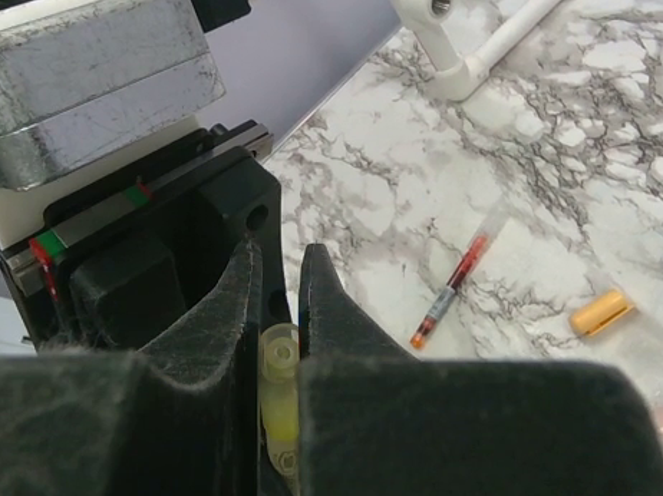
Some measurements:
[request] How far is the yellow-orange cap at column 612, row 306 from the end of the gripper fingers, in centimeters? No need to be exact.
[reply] 33 centimeters
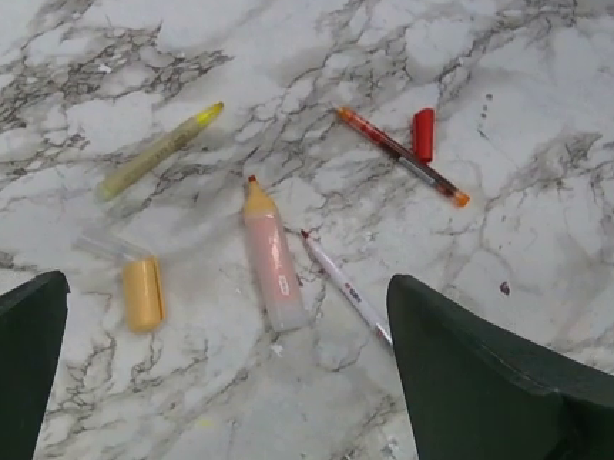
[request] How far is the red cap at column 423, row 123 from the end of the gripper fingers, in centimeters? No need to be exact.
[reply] 31 centimeters
